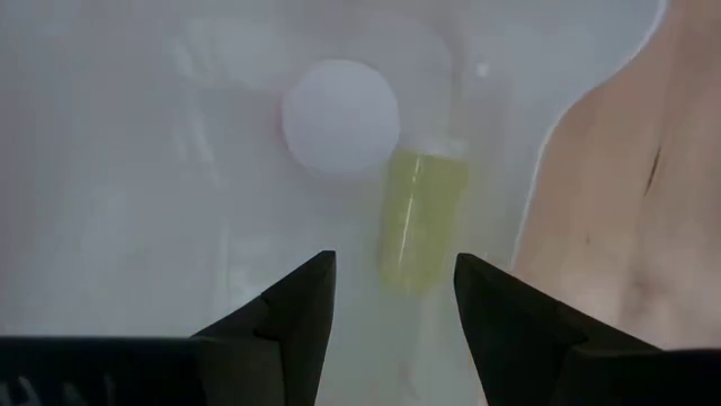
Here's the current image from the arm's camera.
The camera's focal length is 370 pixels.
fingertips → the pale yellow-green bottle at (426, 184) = 0.063 m
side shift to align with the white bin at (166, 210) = left by 0.084 m
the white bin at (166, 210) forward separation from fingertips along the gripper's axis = 0.030 m
